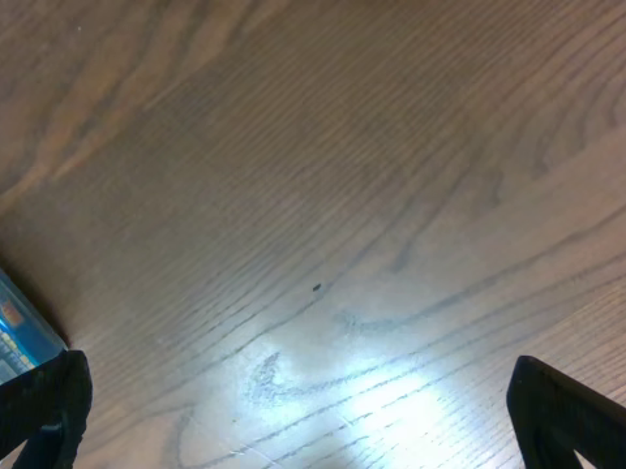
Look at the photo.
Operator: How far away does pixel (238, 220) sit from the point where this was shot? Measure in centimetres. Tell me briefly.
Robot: From where the picture was taken, pixel (238, 220) is about 27.6 cm away.
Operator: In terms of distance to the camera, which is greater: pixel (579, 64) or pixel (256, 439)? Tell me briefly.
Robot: Between pixel (579, 64) and pixel (256, 439), the object deeper in the scene is pixel (256, 439).
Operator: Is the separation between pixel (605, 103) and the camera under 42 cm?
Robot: yes
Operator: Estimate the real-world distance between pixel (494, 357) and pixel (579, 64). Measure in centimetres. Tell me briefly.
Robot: From pixel (494, 357) to pixel (579, 64) it is 19.9 cm.
